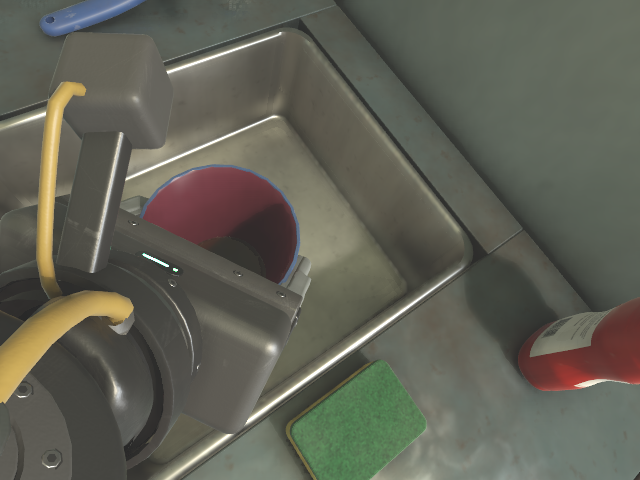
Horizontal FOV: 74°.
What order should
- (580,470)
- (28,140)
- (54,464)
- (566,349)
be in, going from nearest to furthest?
1. (54,464)
2. (566,349)
3. (580,470)
4. (28,140)

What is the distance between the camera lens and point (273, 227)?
0.902ft

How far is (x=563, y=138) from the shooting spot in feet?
1.277

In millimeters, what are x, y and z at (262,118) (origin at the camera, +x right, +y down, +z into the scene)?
(-87, -183, 635)

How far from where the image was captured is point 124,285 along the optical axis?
0.393 feet

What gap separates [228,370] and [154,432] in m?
0.030

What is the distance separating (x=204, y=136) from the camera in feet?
1.927

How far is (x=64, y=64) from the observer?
0.108 metres

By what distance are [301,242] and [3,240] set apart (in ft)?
1.433

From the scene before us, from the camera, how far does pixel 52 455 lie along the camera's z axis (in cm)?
7.3

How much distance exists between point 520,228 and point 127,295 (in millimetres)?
442

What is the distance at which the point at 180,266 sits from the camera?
0.165 m

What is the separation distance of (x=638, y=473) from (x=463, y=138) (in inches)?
14.52

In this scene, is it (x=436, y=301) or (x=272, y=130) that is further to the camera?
(x=272, y=130)

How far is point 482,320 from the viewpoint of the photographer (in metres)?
0.412

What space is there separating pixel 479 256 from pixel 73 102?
1.388 ft

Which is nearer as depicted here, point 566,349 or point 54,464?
point 54,464

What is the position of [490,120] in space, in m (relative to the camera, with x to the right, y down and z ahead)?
(0.180, -0.126, 0.445)

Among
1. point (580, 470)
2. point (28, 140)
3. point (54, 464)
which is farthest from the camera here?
point (28, 140)

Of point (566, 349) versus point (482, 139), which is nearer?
point (566, 349)

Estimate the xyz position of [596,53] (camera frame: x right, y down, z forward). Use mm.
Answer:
(219, -148, 334)

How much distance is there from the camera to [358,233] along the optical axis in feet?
1.968

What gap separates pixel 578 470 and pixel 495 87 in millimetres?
364
